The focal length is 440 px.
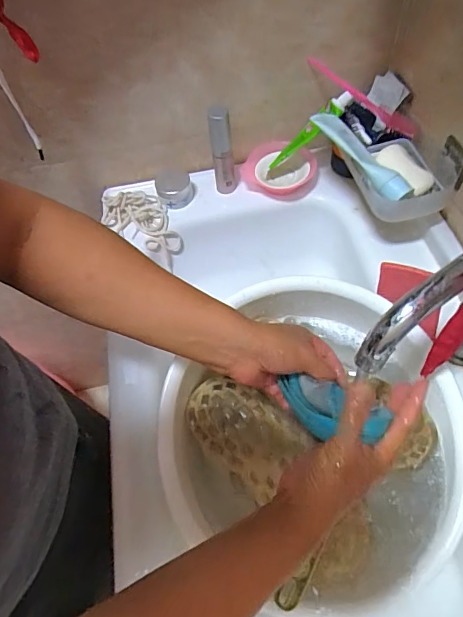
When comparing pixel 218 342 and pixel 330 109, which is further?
pixel 330 109

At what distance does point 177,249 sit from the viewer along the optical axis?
72.1 centimetres

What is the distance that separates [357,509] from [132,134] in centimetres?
59.5

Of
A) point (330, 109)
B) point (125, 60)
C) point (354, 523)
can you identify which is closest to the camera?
point (354, 523)

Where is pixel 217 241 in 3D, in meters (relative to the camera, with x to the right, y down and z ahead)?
(-0.022, -0.112, 0.712)

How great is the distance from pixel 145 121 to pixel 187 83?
8.9 centimetres

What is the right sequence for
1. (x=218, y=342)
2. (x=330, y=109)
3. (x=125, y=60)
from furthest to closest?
(x=330, y=109) > (x=125, y=60) > (x=218, y=342)

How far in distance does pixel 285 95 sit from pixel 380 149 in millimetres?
170

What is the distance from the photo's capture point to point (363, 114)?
659mm

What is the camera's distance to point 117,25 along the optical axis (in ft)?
1.73

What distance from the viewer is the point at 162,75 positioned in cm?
59.8

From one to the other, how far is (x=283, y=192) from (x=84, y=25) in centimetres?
36.8

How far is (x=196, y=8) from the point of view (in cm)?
52.5

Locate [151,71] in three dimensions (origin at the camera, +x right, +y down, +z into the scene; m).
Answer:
(-0.114, -0.338, 0.591)

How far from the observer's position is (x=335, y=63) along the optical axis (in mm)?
624

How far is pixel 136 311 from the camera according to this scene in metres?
0.40

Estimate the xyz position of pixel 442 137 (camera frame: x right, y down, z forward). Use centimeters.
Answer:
(28.3, -23.1, 56.8)

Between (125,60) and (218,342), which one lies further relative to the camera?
(125,60)

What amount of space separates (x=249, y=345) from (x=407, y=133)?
43.0 centimetres

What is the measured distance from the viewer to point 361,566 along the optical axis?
0.49m

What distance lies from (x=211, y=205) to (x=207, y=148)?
3.73 inches

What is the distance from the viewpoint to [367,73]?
640mm

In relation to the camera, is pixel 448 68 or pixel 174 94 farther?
pixel 174 94
